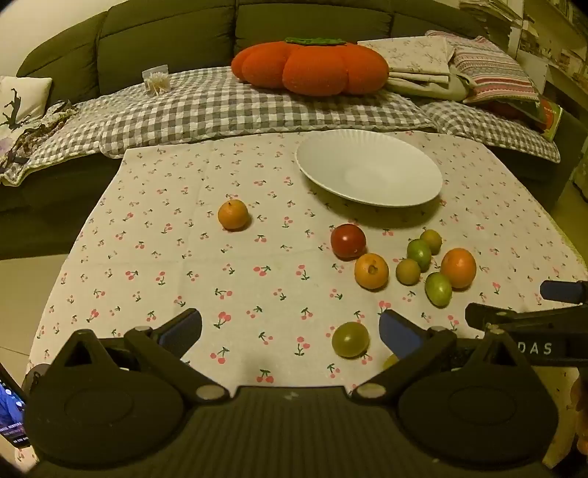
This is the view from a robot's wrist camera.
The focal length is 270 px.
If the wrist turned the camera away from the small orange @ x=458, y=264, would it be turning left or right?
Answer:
Left.
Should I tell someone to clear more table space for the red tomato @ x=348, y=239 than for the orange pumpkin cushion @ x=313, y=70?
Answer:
No.
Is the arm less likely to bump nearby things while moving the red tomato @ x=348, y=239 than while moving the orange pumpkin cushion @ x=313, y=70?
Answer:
Yes.
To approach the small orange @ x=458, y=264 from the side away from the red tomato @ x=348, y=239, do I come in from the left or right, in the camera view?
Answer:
Right.
